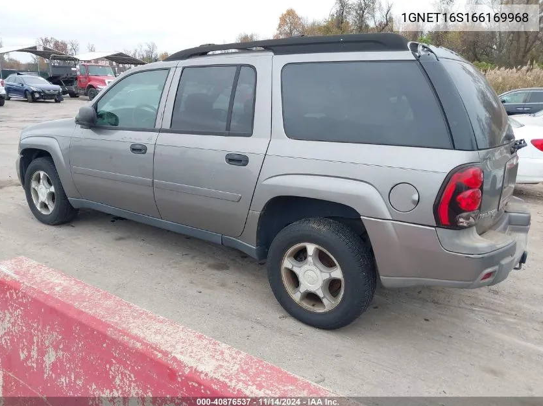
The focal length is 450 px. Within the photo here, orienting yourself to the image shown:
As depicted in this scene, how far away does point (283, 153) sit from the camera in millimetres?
3248

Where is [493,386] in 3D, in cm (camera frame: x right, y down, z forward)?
(131, 109, 268)

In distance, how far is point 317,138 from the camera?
3.15 meters

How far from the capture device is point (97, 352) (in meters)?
1.90

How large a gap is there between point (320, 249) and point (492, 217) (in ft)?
3.75

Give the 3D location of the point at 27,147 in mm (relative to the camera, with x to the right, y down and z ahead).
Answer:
(-2782, -636, 5168)

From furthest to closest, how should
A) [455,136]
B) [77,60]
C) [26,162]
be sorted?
[77,60], [26,162], [455,136]

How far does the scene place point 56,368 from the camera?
7.15 ft

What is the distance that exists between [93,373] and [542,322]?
316cm

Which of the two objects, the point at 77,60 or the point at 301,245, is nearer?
the point at 301,245

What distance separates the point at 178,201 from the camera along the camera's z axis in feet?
12.8

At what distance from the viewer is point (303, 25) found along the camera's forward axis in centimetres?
6001

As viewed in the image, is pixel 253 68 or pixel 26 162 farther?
pixel 26 162

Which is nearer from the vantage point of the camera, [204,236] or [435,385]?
[435,385]

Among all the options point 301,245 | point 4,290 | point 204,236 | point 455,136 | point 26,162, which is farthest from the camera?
point 26,162

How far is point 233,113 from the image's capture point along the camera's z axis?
3591 mm

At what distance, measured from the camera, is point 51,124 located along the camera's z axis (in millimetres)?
5051

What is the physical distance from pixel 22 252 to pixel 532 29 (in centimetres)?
3614

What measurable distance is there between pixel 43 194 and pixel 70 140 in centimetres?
89

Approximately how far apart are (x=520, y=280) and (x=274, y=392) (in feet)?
11.5

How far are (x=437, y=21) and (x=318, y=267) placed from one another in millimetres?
28680

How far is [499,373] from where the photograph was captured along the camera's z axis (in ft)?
9.21

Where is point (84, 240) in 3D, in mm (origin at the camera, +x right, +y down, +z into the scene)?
(-1995, 402, 4841)
